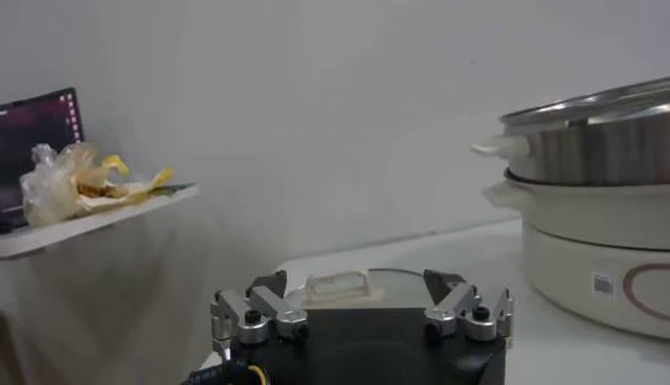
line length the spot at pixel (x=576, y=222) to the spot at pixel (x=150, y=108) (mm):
820
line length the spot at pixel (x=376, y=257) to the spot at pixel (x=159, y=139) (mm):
556
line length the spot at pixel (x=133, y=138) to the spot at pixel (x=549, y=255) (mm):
846
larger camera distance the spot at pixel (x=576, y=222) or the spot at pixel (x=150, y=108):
spot at pixel (x=150, y=108)
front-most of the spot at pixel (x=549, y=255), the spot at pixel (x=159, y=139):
spot at pixel (x=549, y=255)
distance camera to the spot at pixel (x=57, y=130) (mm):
703
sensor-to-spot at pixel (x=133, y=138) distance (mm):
793
